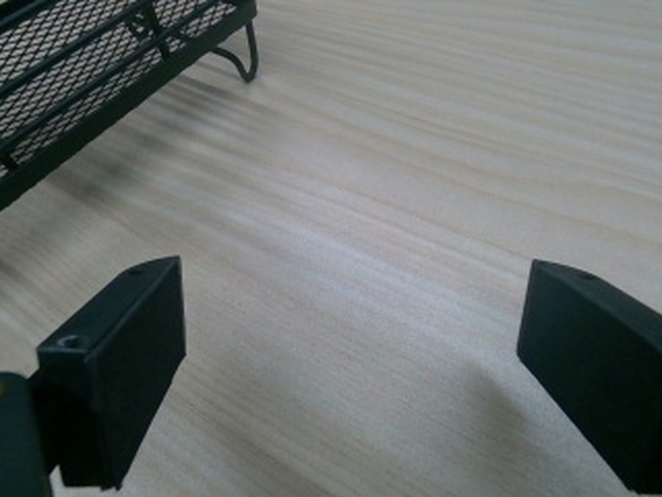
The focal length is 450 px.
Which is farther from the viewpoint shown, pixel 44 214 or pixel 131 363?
pixel 44 214

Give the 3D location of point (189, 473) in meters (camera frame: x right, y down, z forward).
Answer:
(-0.033, 0.052, 0.102)

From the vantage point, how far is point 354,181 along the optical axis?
0.495 ft

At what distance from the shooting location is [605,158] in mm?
153

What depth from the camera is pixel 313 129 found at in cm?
16.5

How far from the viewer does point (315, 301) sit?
0.415 feet

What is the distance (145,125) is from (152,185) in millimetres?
32

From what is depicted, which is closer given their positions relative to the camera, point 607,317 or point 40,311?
point 607,317

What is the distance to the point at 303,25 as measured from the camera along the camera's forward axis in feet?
0.664

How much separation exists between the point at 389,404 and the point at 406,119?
10.3cm

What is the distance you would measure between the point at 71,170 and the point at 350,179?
101mm

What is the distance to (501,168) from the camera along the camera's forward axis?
0.498 feet

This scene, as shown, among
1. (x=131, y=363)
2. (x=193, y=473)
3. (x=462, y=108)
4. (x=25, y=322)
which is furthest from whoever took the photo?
(x=462, y=108)

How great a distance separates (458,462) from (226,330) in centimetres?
6.6

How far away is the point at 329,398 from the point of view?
0.111 metres

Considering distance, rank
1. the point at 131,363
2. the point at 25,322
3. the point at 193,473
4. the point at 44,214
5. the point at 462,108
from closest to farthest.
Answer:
1. the point at 131,363
2. the point at 193,473
3. the point at 25,322
4. the point at 44,214
5. the point at 462,108

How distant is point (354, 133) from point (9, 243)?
0.122m

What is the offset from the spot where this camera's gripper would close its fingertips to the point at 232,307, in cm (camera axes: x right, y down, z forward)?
(-3.1, 1.0, 1.3)

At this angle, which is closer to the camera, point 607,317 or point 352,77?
point 607,317

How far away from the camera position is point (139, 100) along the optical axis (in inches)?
5.43

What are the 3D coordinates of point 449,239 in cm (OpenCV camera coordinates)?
(3.5, -0.3, 13.7)

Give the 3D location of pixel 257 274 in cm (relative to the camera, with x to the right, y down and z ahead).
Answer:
(-2.2, 0.8, 13.2)

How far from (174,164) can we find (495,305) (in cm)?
11.5

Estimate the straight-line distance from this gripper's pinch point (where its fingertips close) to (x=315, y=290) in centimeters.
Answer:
1.8

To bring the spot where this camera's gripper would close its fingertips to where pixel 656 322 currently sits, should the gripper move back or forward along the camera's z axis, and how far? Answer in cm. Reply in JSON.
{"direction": "back", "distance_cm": 4.5}

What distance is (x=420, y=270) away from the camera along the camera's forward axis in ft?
0.429

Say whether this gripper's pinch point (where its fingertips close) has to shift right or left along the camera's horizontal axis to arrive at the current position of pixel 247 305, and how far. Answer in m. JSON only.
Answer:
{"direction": "left", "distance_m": 0.027}
